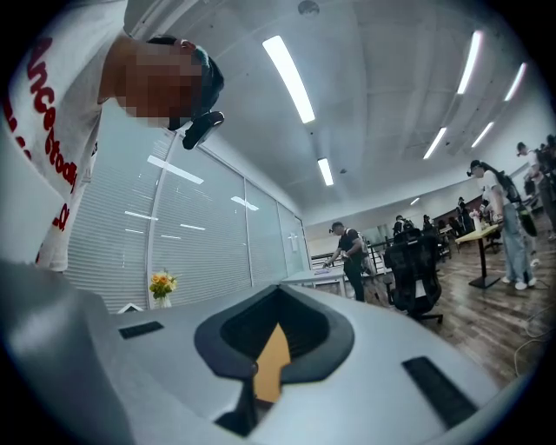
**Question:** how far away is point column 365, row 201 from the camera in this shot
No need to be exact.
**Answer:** about 3.6 m

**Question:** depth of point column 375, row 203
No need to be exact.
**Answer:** about 3.5 m

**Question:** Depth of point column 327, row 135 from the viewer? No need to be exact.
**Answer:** about 2.5 m

